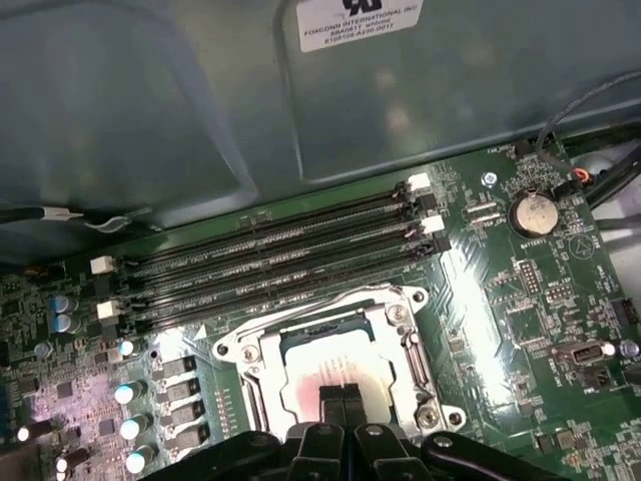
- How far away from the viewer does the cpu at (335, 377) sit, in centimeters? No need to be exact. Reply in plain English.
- 17 centimetres, roughly.
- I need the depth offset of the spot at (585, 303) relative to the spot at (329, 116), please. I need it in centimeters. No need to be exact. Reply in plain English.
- 5 centimetres more distance.
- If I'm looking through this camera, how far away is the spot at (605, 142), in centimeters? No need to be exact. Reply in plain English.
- It's roughly 22 centimetres from the lens.
